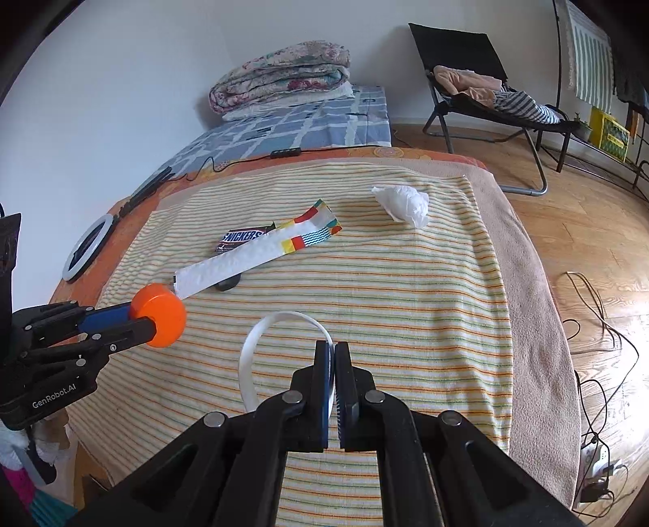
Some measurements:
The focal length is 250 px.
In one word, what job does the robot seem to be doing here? Tidying
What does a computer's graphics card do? It processes and renders the images that are shown on the screen.
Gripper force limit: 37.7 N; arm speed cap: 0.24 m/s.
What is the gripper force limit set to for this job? The gripper force limit is set to 37.7 N.
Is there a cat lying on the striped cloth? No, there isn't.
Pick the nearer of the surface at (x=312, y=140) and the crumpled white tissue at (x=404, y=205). The crumpled white tissue at (x=404, y=205).
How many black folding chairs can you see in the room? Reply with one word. One
